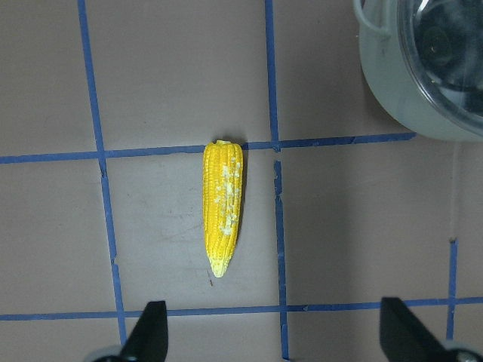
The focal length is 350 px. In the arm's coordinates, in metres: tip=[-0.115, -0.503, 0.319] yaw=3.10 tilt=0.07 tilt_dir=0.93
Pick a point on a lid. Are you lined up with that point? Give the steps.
Lid: at (440, 30)
Spot straight below the gripper: (261, 186)
Offset right in the image ≈ 0.204 m
Offset up in the image ≈ 0.189 m
Image right, in the arm's axes = (cos(yaw), sin(yaw)) = (cos(3.10), sin(3.10)) = (-0.999, 0.042)
Image up, in the arm's axes = (-sin(yaw), cos(yaw)) = (-0.042, -0.999)
Move = offset right × image right + offset up × image up = 0.204 × (-0.999, 0.042) + 0.189 × (-0.042, -0.999) = (-0.212, -0.180) m
New position = tip + move = (-0.115, -0.503) + (-0.212, -0.180) = (-0.327, -0.683) m
Distance to move = √((-0.212)² + (-0.180)²) = 0.278 m
Lined up (within 0.02 m)? 0.278 ≥ 0.02, so no
